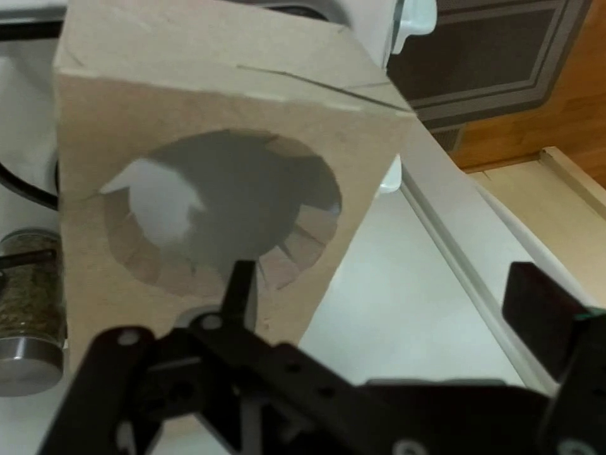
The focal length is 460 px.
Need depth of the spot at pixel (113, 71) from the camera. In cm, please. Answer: Its depth is about 12.5 centimetres.
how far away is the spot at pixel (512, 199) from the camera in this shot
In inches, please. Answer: Roughly 64.1 inches from the viewpoint.
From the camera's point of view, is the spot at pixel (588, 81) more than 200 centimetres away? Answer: no
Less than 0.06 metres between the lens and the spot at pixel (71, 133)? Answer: no
